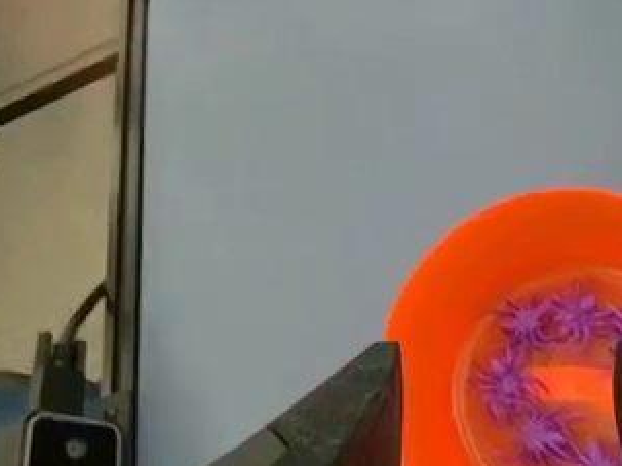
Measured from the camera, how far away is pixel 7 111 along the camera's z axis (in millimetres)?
2359

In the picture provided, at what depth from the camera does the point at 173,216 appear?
1.236ft

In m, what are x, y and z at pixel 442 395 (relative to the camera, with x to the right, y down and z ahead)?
(0.048, 0.060, 0.239)

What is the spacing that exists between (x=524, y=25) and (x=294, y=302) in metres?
0.17

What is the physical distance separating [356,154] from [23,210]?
1.91 meters

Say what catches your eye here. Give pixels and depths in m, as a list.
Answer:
- bowl (432, 341): 0.238 m

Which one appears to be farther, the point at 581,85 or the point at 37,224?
the point at 37,224

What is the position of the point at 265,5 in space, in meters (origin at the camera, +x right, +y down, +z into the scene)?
(-0.024, -0.132, 0.408)

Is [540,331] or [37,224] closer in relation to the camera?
[540,331]

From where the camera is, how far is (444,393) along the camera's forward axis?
24.0 centimetres

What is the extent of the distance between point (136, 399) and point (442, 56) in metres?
0.22

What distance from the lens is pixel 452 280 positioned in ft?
0.77

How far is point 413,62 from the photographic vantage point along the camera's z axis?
0.33 meters

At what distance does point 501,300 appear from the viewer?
24.6 centimetres

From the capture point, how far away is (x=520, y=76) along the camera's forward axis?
29.1 centimetres

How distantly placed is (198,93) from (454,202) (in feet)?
0.62

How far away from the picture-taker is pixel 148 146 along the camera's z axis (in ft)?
1.35

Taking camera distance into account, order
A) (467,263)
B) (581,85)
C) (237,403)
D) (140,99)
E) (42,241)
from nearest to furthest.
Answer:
(467,263)
(581,85)
(237,403)
(140,99)
(42,241)
